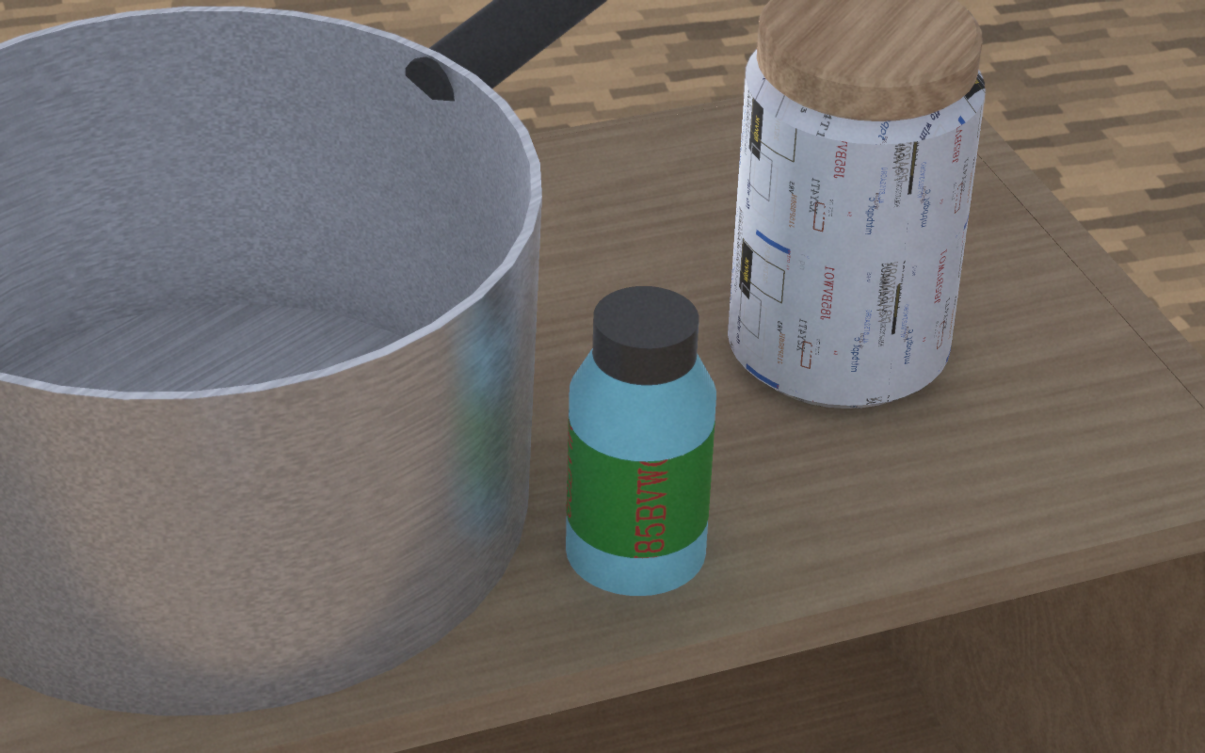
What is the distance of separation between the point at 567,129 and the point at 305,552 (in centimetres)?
31.8

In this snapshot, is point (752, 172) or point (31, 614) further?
point (752, 172)

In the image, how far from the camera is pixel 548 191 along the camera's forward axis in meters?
0.939

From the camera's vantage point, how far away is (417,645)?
29.28 inches

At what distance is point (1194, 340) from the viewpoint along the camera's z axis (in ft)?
9.639

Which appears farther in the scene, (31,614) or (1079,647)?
(1079,647)

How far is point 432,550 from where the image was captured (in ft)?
2.381

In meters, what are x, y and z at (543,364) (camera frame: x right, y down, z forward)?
(-0.020, -0.004, 0.857)

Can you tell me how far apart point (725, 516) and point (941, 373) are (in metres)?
0.106

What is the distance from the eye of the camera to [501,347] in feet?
2.341

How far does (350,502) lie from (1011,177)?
35.7 centimetres

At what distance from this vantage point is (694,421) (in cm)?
73.6

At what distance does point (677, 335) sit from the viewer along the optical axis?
72.5cm

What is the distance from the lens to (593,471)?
2.445 ft

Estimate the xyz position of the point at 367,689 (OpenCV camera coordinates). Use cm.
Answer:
(-6.7, 8.9, 73.4)

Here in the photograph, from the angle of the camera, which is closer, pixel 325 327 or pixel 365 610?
pixel 365 610

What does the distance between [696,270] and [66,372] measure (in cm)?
21.9
